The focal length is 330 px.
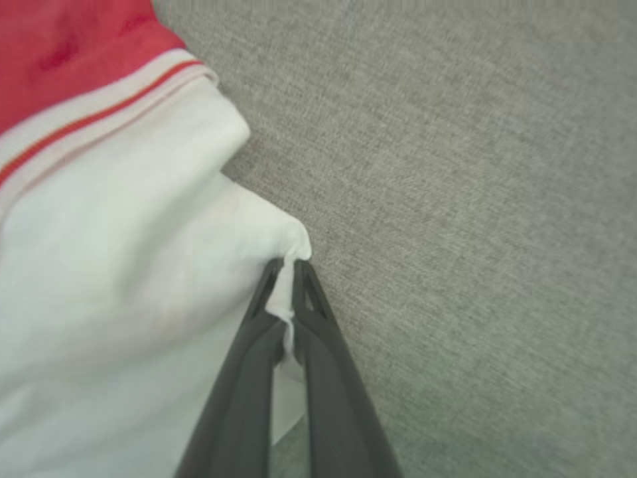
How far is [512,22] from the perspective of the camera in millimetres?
113

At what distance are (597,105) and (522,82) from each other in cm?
2.6

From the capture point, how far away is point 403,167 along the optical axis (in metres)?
0.103

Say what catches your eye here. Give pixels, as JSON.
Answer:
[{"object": "sleeve", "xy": [118, 265]}]

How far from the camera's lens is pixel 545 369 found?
0.103m

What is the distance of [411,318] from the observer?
10.0 centimetres

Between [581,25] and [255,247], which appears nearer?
[255,247]

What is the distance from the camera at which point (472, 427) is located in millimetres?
100

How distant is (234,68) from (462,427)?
12.8 cm

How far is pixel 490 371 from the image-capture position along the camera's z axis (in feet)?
0.332

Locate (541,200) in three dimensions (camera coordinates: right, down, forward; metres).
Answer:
(0.068, -0.012, 0.107)

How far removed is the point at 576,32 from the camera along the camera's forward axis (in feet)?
0.378

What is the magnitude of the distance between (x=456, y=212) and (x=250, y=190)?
6.2 cm

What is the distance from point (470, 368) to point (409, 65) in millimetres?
94

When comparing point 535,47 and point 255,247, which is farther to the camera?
point 535,47

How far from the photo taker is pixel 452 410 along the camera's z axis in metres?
0.099

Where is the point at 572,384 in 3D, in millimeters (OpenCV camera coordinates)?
(75, 43, 104)
